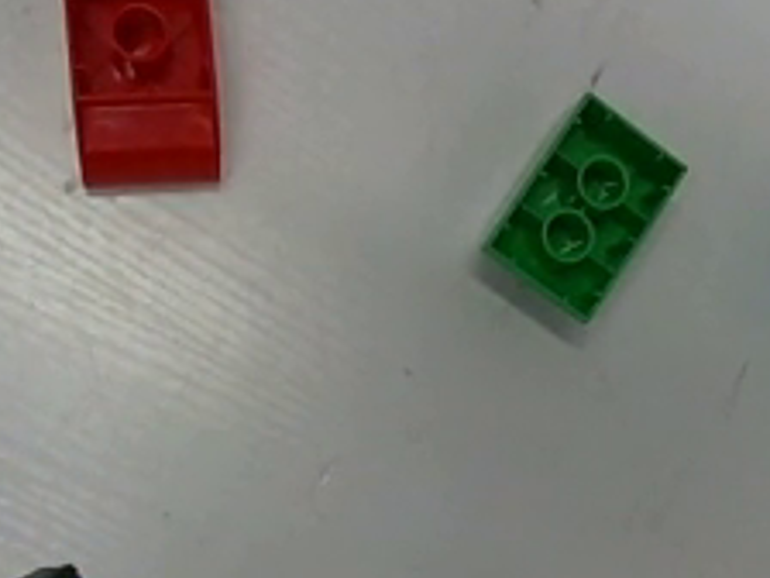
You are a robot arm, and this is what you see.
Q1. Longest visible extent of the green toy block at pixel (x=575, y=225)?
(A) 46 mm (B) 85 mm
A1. (A)

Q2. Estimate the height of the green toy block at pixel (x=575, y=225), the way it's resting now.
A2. 21 mm

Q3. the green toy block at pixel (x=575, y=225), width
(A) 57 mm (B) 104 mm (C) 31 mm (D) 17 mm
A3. (C)

